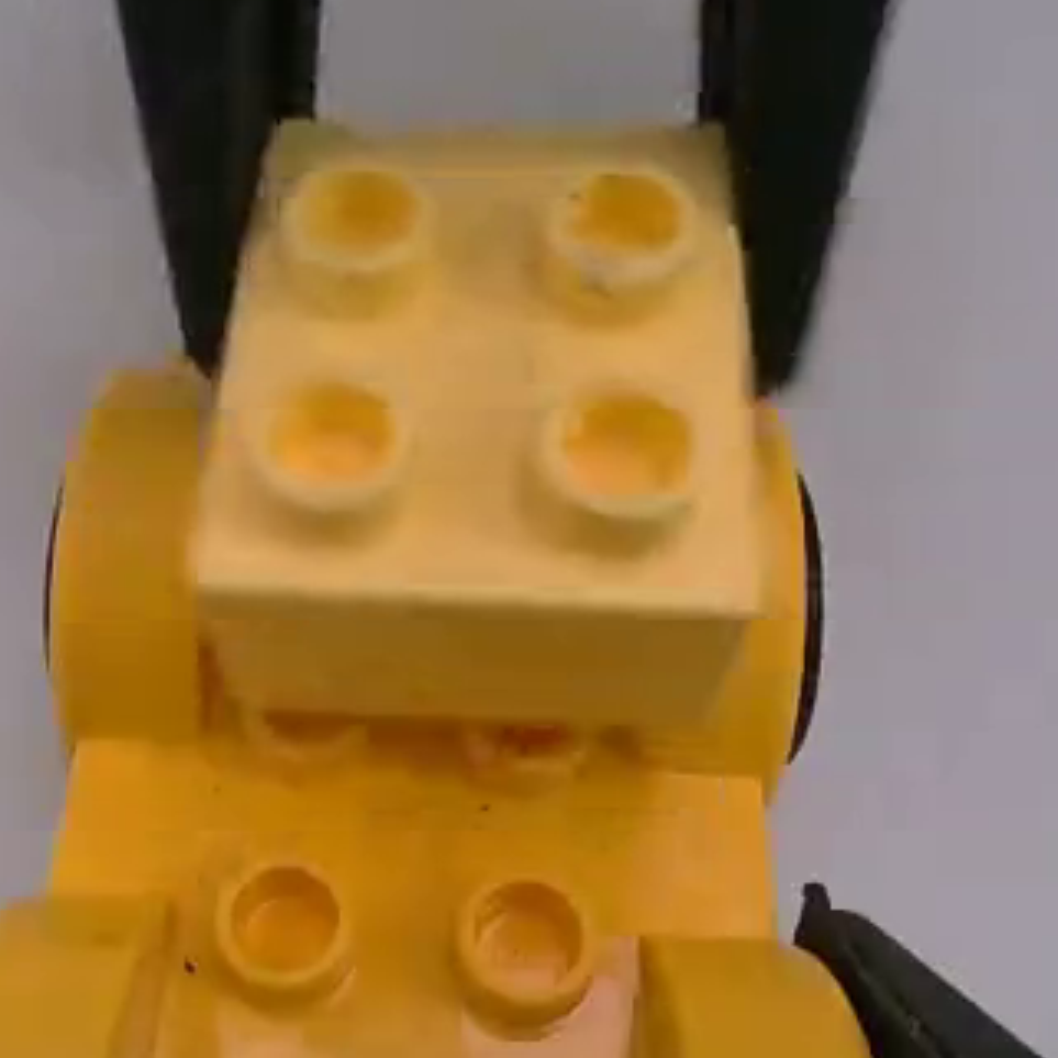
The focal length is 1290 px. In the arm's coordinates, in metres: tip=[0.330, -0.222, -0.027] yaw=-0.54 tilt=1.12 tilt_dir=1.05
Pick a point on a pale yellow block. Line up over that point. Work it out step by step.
Pale yellow block: pixel (476, 515)
Where the gripper would land: (391, 993)
Offset right in the picture ~ 0.007 m
Offset up in the picture ~ 0.015 m
Picture right, in the arm's axes = (cos(yaw), sin(yaw)) = (cos(-0.54), sin(-0.54)) = (0.858, -0.514)
Picture up, in the arm's axes = (-sin(yaw), cos(yaw)) = (0.514, 0.858)
Move = offset right * picture right + offset up * picture up = 0.007 * (0.858, -0.514) + 0.015 * (0.514, 0.858) = (0.014, 0.009) m
New position = tip + move = (0.330, -0.222) + (0.014, 0.009) = (0.344, -0.213) m
Length of the move = sqrt(0.014**2 + 0.009**2) = 0.017 m
Lined up already (within 0.02 m)? 0.017 < 0.02, so yes
